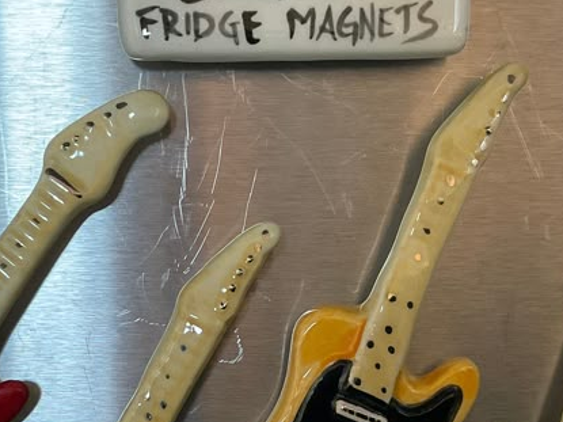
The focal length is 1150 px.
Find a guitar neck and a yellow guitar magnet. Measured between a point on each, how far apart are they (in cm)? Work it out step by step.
Guitar neck: pixel (429, 229), depth ≈ 19.6 cm
Yellow guitar magnet: pixel (365, 406), depth ≈ 19.7 cm
Gap across the image ≈ 3.2 cm
Depth gap = 19.7 - 19.6 = 0.1 cm
Total distance = √(gap across the image² + depth gap²) = √(3.2² + 0.1²) = 3.2 cm
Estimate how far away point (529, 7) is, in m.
0.205
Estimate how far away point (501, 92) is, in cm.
19.8
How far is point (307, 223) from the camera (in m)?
0.207
